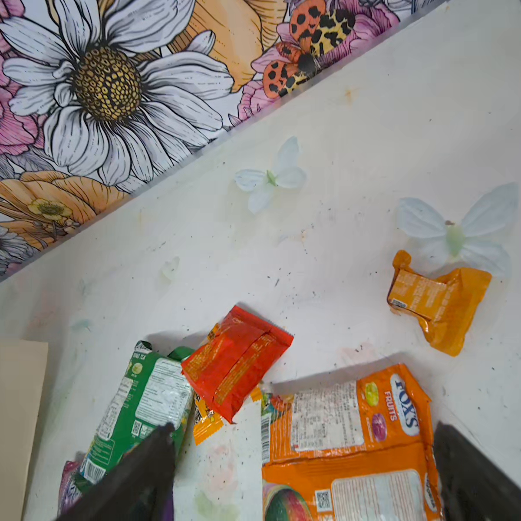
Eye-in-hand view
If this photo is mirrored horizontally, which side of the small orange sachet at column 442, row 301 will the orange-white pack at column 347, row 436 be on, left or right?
Right.
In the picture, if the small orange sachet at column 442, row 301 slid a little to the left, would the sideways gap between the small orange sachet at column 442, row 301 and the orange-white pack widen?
No.
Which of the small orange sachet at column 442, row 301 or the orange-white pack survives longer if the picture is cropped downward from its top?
The orange-white pack.
